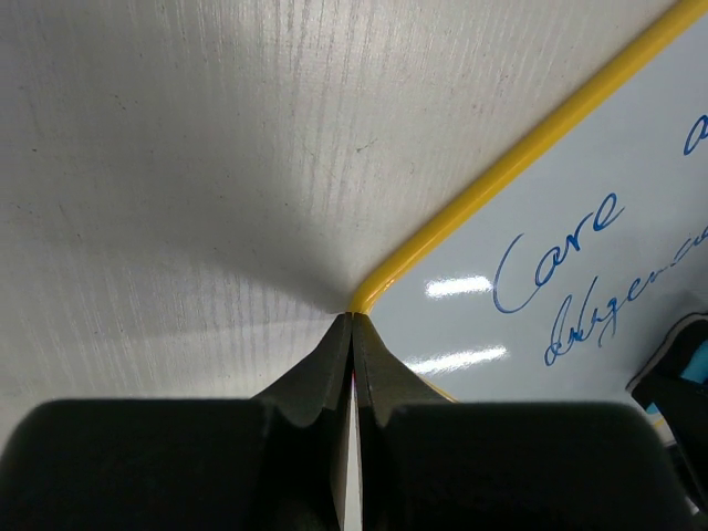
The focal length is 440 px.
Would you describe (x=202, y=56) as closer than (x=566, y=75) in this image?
Yes

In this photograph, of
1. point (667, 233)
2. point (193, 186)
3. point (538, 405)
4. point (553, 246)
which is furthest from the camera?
point (667, 233)

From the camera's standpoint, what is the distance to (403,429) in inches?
1.18

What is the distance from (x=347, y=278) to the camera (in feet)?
0.457

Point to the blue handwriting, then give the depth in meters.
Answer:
[583, 313], 0.202 meters

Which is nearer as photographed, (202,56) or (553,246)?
(202,56)

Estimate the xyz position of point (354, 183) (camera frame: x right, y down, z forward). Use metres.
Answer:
(0.002, -0.028, 0.118)

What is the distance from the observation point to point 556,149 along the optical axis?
0.447 feet

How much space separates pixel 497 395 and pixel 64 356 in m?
0.193

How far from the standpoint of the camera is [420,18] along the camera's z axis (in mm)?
97

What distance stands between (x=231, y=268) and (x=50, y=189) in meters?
0.048

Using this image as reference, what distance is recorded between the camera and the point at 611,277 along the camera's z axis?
0.632 feet

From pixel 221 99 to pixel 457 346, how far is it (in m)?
0.134

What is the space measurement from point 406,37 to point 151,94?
0.060 meters

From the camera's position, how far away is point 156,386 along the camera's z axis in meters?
0.145

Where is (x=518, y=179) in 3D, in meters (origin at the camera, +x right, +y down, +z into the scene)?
(0.057, -0.034, 0.138)

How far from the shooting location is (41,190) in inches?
3.75

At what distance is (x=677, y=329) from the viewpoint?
0.256m
